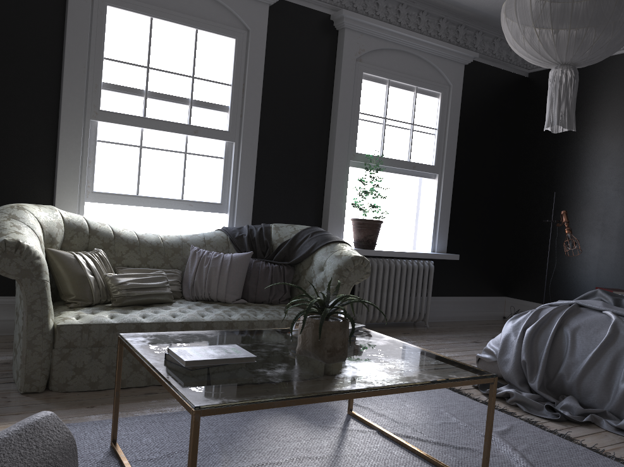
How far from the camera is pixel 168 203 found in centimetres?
536

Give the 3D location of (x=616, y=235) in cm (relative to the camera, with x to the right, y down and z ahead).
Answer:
(366, 2, 673)

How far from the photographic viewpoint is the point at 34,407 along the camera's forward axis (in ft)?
10.4

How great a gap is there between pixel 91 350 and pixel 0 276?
5.65ft

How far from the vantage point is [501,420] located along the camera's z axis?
11.8ft

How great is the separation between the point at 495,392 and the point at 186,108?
397 centimetres

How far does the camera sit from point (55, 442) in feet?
3.30

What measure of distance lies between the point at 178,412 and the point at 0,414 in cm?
94

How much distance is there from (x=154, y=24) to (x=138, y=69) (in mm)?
447

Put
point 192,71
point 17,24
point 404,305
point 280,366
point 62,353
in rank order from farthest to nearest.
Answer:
point 404,305
point 192,71
point 17,24
point 62,353
point 280,366

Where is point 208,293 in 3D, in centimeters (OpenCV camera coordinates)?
(-85, 49, 456)

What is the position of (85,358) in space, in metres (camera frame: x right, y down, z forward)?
(-1.43, 0.79, 3.53)

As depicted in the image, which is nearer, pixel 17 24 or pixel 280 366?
pixel 280 366

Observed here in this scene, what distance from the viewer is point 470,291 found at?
766 cm

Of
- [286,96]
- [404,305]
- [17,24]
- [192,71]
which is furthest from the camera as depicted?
[404,305]

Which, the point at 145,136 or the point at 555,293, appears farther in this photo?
the point at 555,293

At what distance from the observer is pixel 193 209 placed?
5487 mm

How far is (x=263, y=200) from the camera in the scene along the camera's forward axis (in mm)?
5945

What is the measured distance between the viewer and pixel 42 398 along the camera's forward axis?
10.9 feet

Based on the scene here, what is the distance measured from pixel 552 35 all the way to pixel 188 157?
3456 mm

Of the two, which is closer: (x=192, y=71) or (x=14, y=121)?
(x=14, y=121)

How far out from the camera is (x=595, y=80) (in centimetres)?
710

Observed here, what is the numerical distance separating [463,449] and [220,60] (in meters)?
4.15
